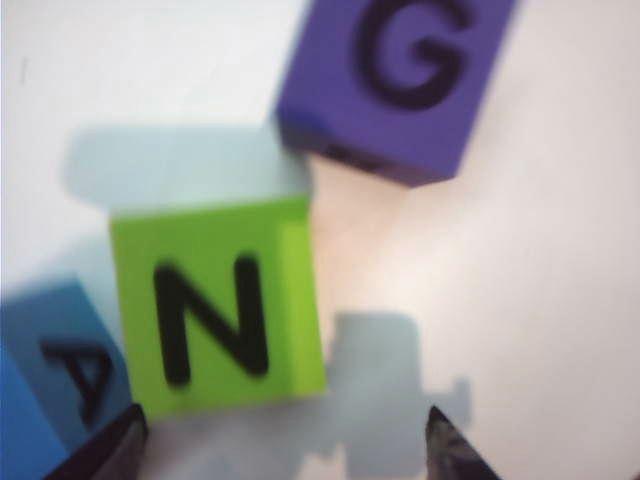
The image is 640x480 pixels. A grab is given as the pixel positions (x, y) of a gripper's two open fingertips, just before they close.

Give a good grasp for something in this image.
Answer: [[115, 338], [351, 227]]

